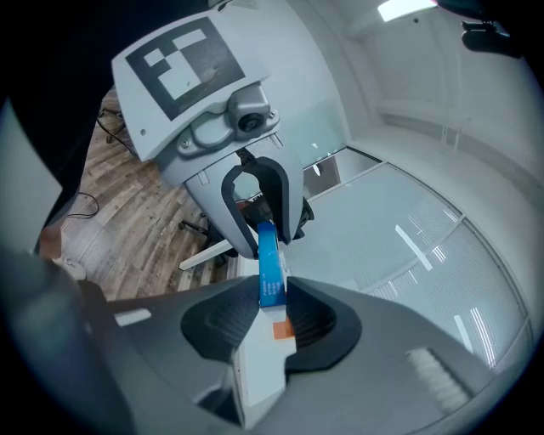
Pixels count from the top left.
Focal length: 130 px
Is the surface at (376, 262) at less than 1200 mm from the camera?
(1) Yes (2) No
(1)
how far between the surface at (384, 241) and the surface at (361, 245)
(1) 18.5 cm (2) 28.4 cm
(1)
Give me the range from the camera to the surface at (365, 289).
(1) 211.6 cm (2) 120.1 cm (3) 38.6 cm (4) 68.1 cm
(4)
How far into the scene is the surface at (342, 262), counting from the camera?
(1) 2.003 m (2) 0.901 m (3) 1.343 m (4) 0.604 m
(2)
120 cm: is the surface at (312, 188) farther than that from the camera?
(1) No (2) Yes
(2)
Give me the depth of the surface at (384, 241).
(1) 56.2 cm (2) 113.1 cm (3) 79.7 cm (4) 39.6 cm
(3)
